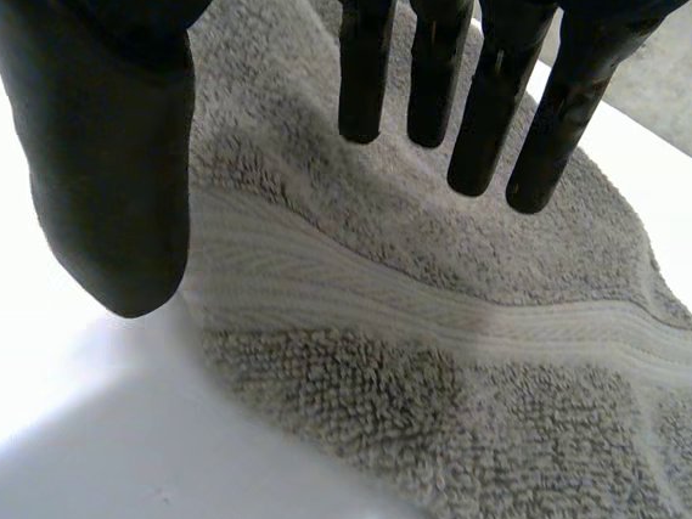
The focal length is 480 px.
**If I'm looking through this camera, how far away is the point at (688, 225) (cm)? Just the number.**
47.1

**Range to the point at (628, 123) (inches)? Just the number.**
24.6

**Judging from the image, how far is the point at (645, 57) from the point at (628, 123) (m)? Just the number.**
0.084

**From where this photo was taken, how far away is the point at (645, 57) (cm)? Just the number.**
61.2

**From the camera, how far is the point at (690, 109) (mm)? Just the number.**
603

